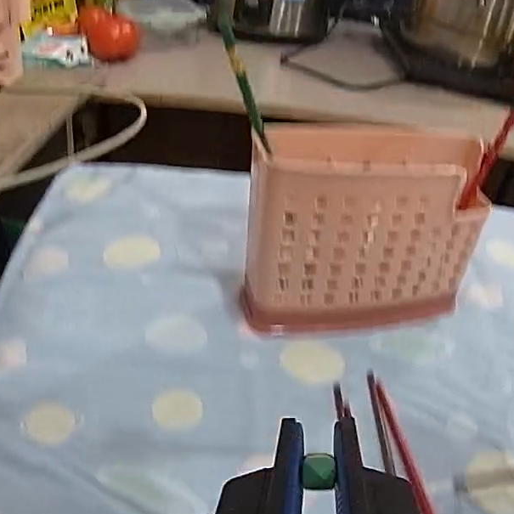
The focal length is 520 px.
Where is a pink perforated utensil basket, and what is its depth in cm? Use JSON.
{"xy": [357, 234], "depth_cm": 35.9}
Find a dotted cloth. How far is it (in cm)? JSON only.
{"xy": [121, 387], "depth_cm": 34.2}
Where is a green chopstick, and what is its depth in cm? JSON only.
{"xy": [243, 84], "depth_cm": 32.2}
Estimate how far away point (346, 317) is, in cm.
41.1
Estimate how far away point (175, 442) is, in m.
0.317
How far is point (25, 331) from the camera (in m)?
0.364
